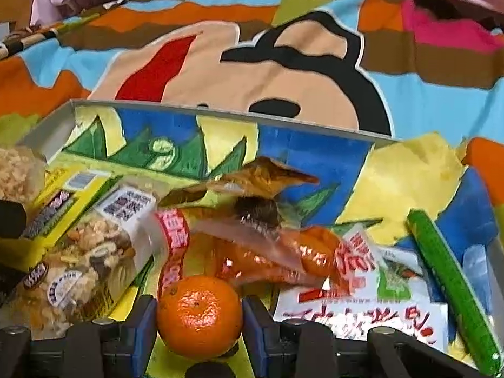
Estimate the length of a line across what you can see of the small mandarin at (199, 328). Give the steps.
Real size ≈ 3.0 cm
Edges: (199, 275), (199, 361)
Apparent size = 361 - 275 = 86 px
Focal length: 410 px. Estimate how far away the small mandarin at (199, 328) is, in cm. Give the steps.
Depth = focal length × real size / apparent size = 410 × 3.0 / 86 = 14.3 cm
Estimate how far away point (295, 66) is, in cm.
38.4
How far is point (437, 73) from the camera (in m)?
0.355
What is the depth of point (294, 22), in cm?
39.5
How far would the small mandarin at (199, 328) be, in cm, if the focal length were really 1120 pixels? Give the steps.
Depth = focal length × real size / apparent size = 1120 × 3.0 / 86 = 39.1 cm
